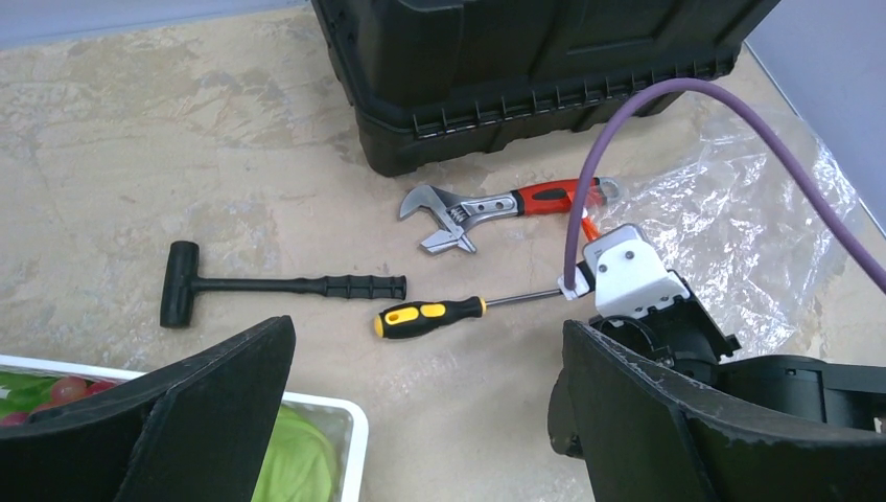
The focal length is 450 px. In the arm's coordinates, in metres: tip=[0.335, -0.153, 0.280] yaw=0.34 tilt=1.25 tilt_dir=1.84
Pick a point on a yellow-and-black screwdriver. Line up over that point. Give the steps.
Yellow-and-black screwdriver: pixel (411, 319)
Where the gripper would land: (380, 399)
Error right in the image ≈ 0.020 m
Error up in the image ≈ 0.064 m
Image right, in the arm's axes = (cos(yaw), sin(yaw)) = (cos(0.34), sin(0.34)) = (0.943, 0.333)
Image up, in the arm's axes = (-sin(yaw), cos(yaw)) = (-0.333, 0.943)
Move = error right × image right + error up × image up = 0.020 × (0.943, 0.333) + 0.064 × (-0.333, 0.943) = (-0.002, 0.067) m
Target = tip + move = (0.335, -0.153) + (-0.002, 0.067) = (0.333, -0.086) m
Distance to move = √((-0.002)² + 0.067²) = 0.067 m
Lined up to begin with (within 0.02 m)? 0.067 ≥ 0.02, so no
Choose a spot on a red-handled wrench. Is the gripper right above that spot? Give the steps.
Red-handled wrench: pixel (460, 211)
Where the gripper would land: (380, 399)
Error right in the image ≈ 0.068 m
Error up in the image ≈ 0.181 m
Image right, in the arm's axes = (cos(yaw), sin(yaw)) = (cos(0.34), sin(0.34)) = (0.943, 0.333)
Image up, in the arm's axes = (-sin(yaw), cos(yaw)) = (-0.333, 0.943)
Move = error right × image right + error up × image up = 0.068 × (0.943, 0.333) + 0.181 × (-0.333, 0.943) = (0.004, 0.193) m
Target = tip + move = (0.335, -0.153) + (0.004, 0.193) = (0.339, 0.040) m
Distance to move = √(0.004² + 0.193²) = 0.193 m
Lined up (within 0.02 m)? 0.193 ≥ 0.02, so no
